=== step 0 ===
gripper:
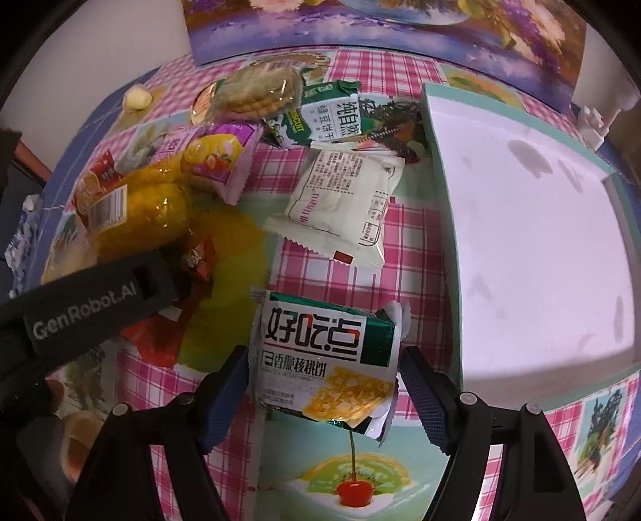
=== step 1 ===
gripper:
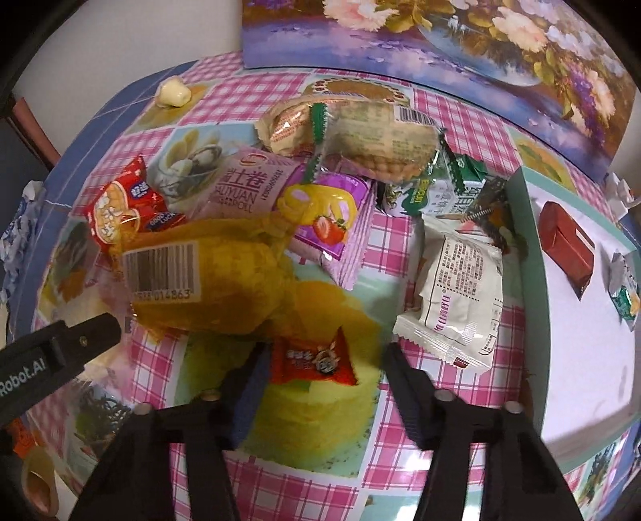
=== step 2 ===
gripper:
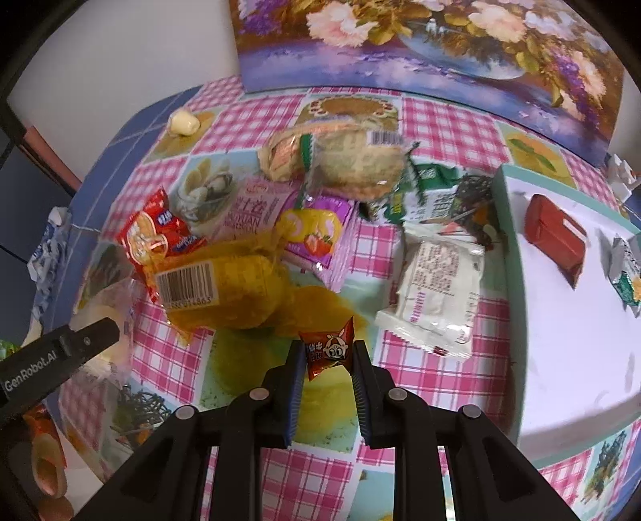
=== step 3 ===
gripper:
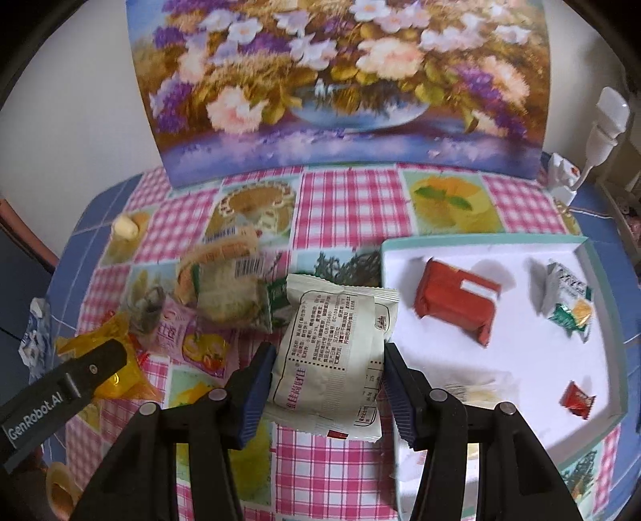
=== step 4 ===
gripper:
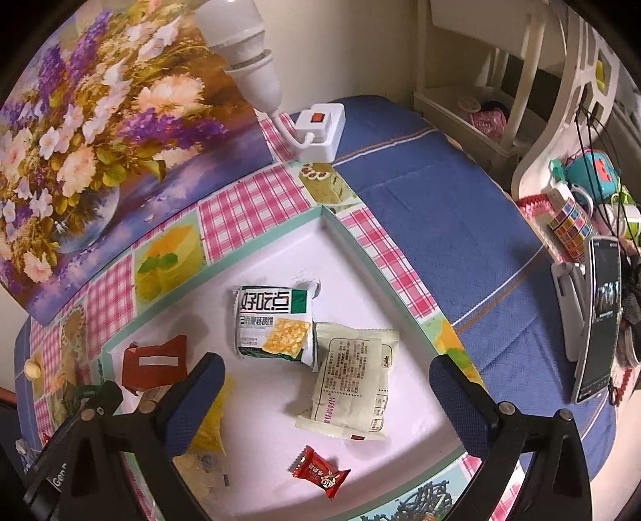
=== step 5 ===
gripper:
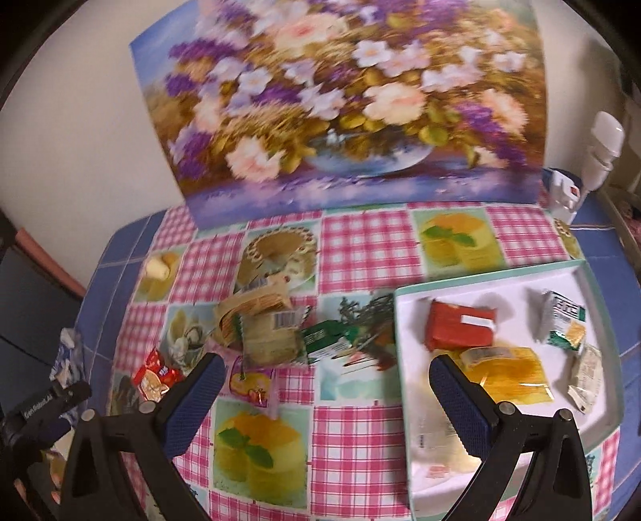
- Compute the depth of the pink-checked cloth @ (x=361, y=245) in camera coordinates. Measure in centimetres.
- About 30.8 centimeters.
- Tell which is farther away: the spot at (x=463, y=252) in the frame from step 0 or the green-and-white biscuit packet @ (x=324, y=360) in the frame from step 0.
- The spot at (x=463, y=252) in the frame from step 0.
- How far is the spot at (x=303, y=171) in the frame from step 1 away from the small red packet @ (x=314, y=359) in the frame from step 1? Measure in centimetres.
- About 9.7 centimeters.
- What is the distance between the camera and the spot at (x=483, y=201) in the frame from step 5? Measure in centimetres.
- About 30.3 centimeters.
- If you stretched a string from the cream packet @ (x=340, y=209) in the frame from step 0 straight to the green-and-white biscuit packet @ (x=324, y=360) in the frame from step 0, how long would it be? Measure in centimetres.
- About 7.4 centimeters.
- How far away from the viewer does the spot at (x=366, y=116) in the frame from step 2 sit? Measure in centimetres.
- About 22.2 centimeters.
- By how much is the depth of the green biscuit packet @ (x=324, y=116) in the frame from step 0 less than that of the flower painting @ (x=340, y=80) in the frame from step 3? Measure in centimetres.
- 8.1 centimeters.
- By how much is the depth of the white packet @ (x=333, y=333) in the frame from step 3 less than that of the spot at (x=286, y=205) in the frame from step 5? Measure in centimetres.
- 24.1 centimeters.
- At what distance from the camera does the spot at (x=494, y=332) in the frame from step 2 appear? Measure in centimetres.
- About 13.8 centimeters.
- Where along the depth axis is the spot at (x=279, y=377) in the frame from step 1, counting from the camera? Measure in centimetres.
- About 12.0 centimeters.
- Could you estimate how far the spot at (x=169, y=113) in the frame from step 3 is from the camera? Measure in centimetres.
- About 23.9 centimeters.
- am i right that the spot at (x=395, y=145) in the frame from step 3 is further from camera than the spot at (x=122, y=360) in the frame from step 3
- Yes.
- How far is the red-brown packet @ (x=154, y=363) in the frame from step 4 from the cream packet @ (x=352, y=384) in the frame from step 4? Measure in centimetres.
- About 17.2 centimeters.
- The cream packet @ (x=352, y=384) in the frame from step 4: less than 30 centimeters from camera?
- Yes.
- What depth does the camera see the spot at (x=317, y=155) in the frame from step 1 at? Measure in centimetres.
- About 11.3 centimeters.
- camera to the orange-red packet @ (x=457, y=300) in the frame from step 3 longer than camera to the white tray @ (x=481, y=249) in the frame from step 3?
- No.
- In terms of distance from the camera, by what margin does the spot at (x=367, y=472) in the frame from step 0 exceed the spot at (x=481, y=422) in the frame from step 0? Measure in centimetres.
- About 4.7 centimeters.
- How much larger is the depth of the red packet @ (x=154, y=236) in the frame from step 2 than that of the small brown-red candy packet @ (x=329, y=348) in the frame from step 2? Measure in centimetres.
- About 5.2 centimeters.
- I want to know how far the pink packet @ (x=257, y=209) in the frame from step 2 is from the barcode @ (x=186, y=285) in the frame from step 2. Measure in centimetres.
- About 6.7 centimeters.
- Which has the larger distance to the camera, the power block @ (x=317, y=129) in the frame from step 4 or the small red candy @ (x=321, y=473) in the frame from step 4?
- The power block.
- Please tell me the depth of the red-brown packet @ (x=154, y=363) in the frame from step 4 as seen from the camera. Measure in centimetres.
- About 17.3 centimeters.
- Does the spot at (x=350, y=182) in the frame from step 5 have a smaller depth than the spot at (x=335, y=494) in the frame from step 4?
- No.
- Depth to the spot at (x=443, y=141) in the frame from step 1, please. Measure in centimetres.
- About 9.8 centimeters.
